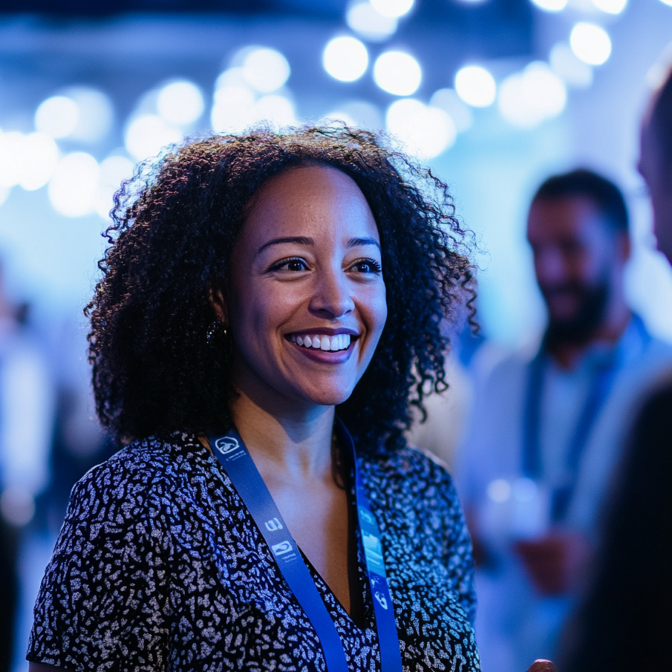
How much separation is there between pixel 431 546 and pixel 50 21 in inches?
288

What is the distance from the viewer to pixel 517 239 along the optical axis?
8235mm

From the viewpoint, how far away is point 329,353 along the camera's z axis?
1.64 metres

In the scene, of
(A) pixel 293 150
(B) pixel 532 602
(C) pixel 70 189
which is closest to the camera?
(A) pixel 293 150

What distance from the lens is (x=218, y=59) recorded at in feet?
27.4

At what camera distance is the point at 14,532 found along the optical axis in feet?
9.50

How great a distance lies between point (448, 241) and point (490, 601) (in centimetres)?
122

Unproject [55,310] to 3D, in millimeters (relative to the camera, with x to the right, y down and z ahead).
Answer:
(-3229, -298, 8975)

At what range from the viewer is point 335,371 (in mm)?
1651

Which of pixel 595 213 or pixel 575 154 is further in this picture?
pixel 575 154

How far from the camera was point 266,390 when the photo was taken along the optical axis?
5.64 ft

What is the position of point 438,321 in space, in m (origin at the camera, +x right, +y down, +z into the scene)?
(0.28, -0.04, 2.16)

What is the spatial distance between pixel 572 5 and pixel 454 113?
3366 mm

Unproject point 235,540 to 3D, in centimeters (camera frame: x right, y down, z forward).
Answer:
(-19, 39, 148)

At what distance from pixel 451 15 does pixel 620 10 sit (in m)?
2.55

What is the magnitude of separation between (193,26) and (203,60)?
1.85 ft

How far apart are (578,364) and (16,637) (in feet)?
6.54

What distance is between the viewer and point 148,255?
5.65 feet

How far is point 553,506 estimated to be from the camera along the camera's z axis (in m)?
2.30

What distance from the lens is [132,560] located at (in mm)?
1368

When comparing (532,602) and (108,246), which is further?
(532,602)

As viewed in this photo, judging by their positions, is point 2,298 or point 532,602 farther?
point 2,298

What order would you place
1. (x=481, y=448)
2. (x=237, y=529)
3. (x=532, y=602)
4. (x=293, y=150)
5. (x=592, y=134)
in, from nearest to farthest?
(x=237, y=529), (x=293, y=150), (x=532, y=602), (x=481, y=448), (x=592, y=134)
